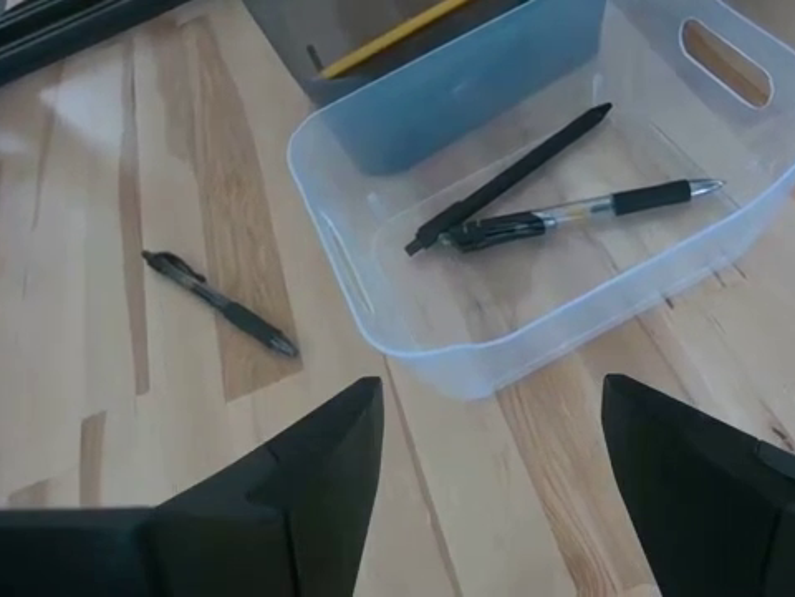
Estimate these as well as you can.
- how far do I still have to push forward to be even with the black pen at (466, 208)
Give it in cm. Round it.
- 20 cm
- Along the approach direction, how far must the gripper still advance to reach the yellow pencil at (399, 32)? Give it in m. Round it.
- 0.33 m
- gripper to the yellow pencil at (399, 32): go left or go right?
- left
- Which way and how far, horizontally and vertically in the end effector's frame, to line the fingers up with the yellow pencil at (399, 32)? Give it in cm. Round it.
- 4 cm left, 10 cm up
